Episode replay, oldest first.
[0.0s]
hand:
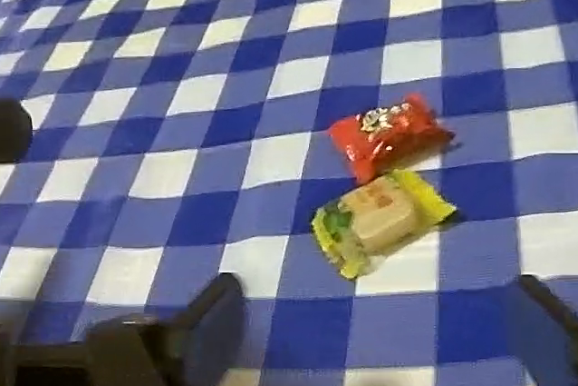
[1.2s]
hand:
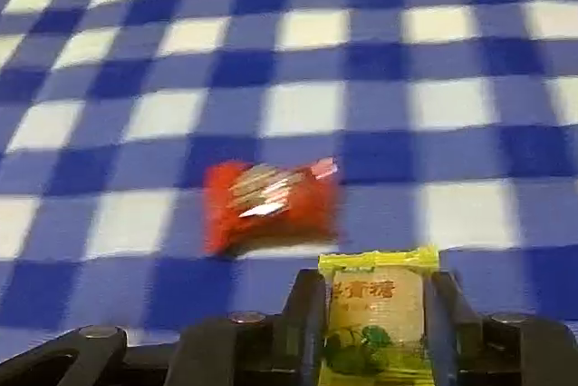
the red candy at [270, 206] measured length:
42 mm.
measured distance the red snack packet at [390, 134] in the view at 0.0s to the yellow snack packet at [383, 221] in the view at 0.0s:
39 mm.
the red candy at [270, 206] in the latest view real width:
24 mm.
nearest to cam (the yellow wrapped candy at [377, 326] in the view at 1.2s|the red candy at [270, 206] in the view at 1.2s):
The yellow wrapped candy.
